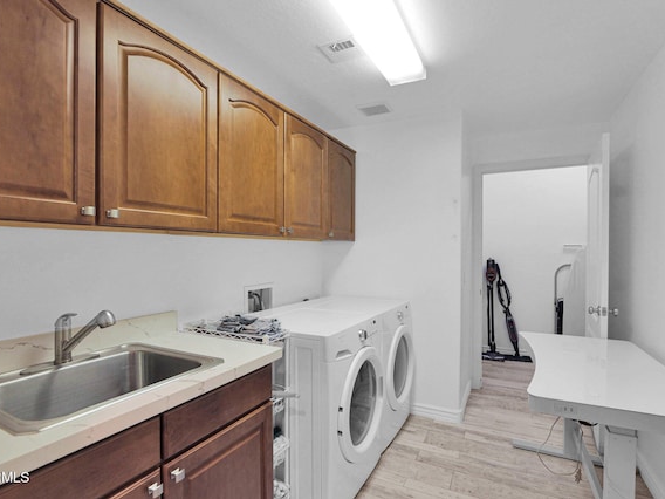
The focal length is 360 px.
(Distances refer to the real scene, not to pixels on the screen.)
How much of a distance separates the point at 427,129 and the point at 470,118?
38 cm

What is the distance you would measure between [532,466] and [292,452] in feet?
5.01

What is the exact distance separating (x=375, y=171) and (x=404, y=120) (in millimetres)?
460

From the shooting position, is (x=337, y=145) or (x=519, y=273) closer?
(x=337, y=145)

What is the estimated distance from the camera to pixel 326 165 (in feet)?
8.17

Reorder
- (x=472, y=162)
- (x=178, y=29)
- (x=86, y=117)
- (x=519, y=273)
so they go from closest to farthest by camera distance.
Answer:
(x=86, y=117) < (x=178, y=29) < (x=472, y=162) < (x=519, y=273)

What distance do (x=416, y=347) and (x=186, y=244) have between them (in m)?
1.96

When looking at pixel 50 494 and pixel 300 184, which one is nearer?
pixel 50 494

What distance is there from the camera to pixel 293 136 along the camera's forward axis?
2.08 metres

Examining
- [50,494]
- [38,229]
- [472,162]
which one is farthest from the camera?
[472,162]

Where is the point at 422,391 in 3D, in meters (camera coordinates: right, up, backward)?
(0.70, -1.13, -2.88)

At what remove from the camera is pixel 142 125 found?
1.20 meters

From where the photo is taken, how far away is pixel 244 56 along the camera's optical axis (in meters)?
2.07

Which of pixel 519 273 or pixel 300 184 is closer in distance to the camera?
pixel 300 184

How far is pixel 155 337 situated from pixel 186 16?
4.98 ft

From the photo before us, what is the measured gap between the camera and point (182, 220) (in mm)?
1340

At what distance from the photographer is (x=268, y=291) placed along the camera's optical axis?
2.40 m

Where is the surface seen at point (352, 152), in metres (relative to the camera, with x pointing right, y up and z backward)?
(0.16, 0.79, -2.98)

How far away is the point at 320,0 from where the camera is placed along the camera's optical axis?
156 centimetres

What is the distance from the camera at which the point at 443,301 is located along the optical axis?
9.21 ft

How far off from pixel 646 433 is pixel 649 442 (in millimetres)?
70

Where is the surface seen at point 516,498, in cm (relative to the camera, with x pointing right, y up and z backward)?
(95, -129, -191)

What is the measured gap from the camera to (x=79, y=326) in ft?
4.32
